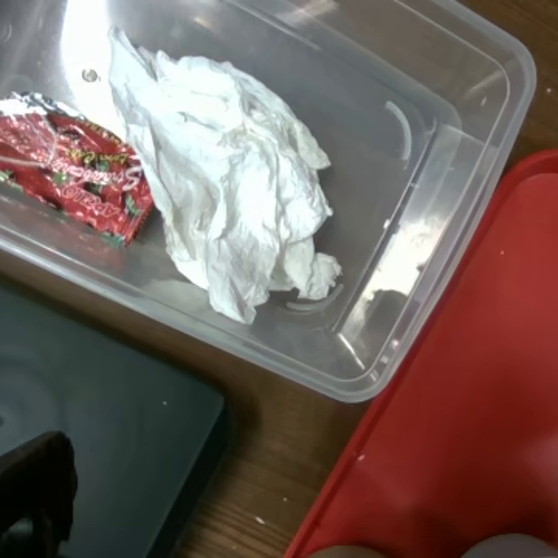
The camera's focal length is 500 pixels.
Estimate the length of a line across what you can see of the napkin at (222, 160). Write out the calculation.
True span ≈ 9.8 cm
Edges: (151, 187), (308, 130)
Apparent span = √((308 − 151)² + (187 − 130)²) = 167 px
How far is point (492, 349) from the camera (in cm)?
34.7
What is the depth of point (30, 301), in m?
0.311
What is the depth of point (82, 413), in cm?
32.2
